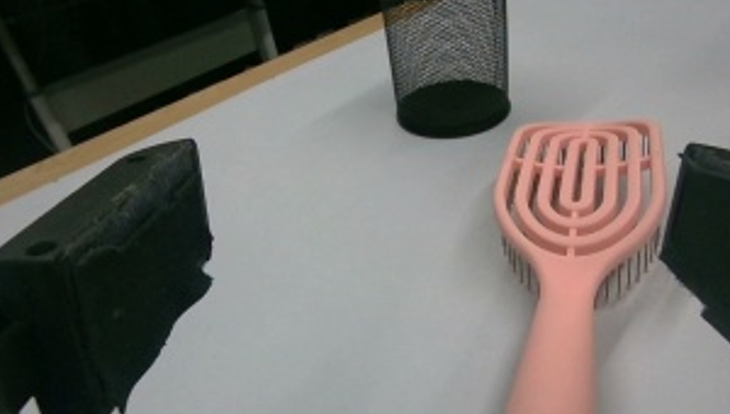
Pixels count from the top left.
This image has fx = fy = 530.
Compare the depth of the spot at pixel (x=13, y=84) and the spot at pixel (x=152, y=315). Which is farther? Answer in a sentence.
The spot at pixel (x=13, y=84) lies farther out.
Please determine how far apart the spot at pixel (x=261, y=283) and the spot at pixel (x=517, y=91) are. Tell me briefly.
Approximately 250 mm.
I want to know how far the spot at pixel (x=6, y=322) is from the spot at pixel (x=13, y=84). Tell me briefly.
approx 1708 mm
